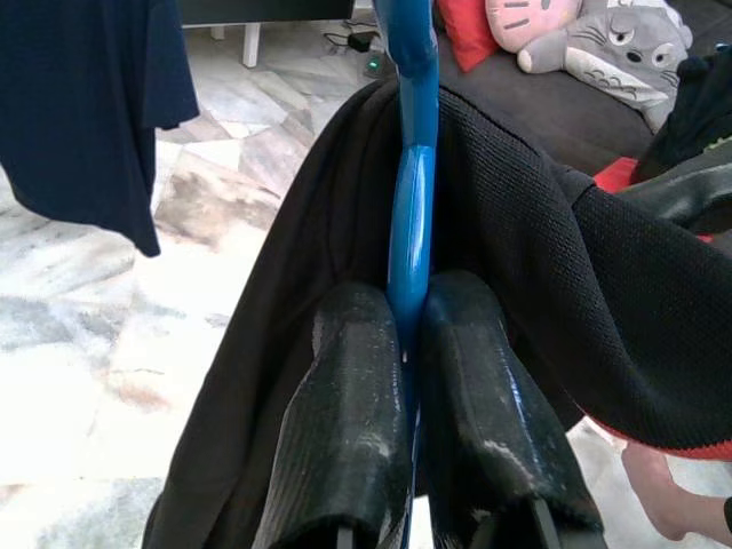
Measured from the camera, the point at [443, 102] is 97 millimeters away.
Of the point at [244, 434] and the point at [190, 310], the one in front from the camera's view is the point at [244, 434].
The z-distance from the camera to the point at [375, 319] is 76 millimeters.
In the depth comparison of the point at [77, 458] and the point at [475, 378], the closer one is the point at [475, 378].
